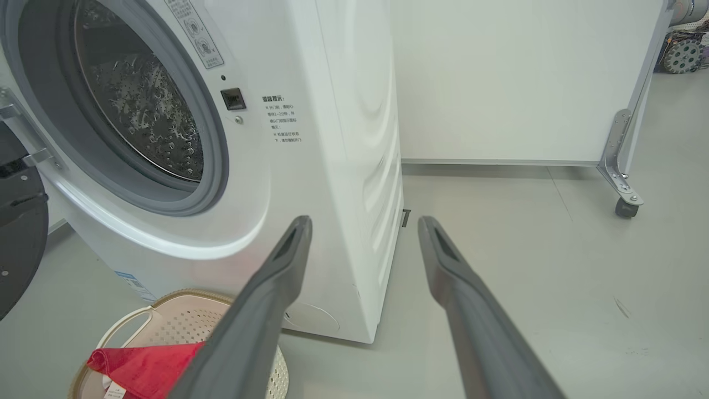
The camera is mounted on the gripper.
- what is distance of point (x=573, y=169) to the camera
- Depth: 82.8 cm.
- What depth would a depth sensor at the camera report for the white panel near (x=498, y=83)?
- Depth: 68.5 cm.
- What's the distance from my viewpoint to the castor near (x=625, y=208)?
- Depth: 62.6 cm.
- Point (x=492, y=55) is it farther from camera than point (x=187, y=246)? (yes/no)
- Yes
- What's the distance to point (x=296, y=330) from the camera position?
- Looks like 51.5 cm.
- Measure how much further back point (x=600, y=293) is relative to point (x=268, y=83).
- That's about 27.1 cm.
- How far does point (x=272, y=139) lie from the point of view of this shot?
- Roughly 26.4 cm from the viewpoint.
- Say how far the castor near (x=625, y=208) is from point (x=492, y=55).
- Roughly 49.9 cm in a straight line.
